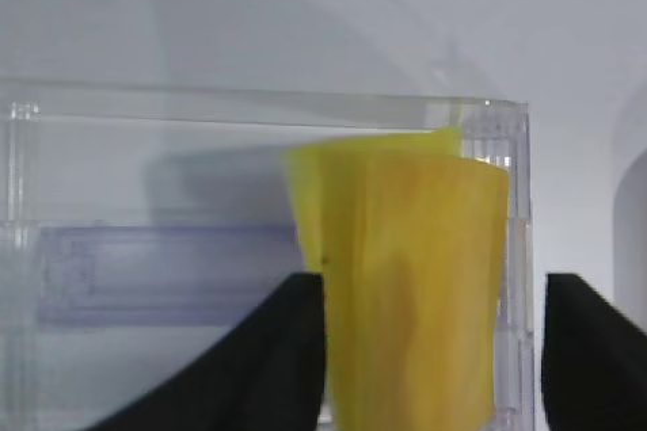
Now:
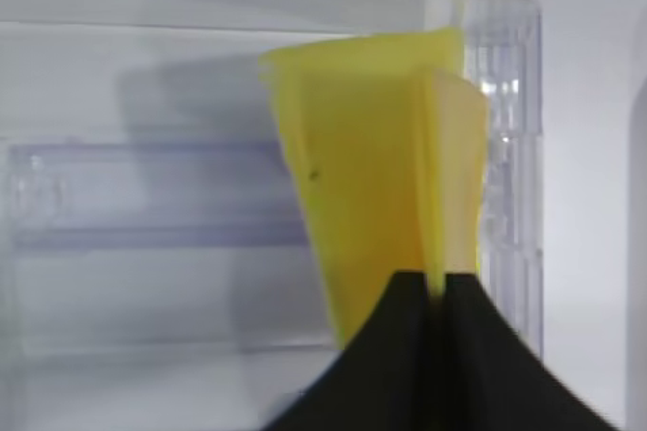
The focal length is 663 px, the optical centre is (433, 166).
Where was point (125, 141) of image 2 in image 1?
[150, 224]
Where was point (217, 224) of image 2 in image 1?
[229, 302]
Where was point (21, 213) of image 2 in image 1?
[47, 290]
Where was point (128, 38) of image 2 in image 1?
[157, 131]
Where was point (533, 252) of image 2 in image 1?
[525, 333]
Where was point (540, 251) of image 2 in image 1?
[531, 332]
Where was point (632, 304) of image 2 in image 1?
hidden
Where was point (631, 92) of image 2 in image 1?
[613, 183]
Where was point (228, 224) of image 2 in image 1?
[240, 302]
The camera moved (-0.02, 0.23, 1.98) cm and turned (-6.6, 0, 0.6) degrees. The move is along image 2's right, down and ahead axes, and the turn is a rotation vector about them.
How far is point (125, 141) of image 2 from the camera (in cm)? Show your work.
Same point in image 1: (150, 224)
Lens distortion: small
Corrected for the turn = (150, 224) rotated by (6.6, 0, -0.6) degrees = (151, 150)
Disparity in x = 151 - 125 = 26 px
Pixels from centre = 151 - 433 = -282 px
Depth = (focal length × move right - pixels from centre × move ahead) / disparity = (663 × (-0.02) - (-282) × 1.98) / 26 = (-13.26 - (-558.36)) / 26 = 545.1 / 26 = 21.0 cm
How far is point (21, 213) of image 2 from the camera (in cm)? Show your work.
Same point in image 1: (47, 290)
Lens distortion: small
Corrected for the turn = (47, 290) rotated by (6.6, 0, -0.6) degrees = (54, 216)
Disparity in x = 54 - 21 = 33 px
Pixels from centre = 54 - 433 = -379 px
Depth = (focal length × move right - pixels from centre × move ahead) / disparity = (663 × (-0.02) - (-379) × 1.98) / 33 = (-13.26 - (-750.42)) / 33 = 737.16 / 33 = 22.3 cm
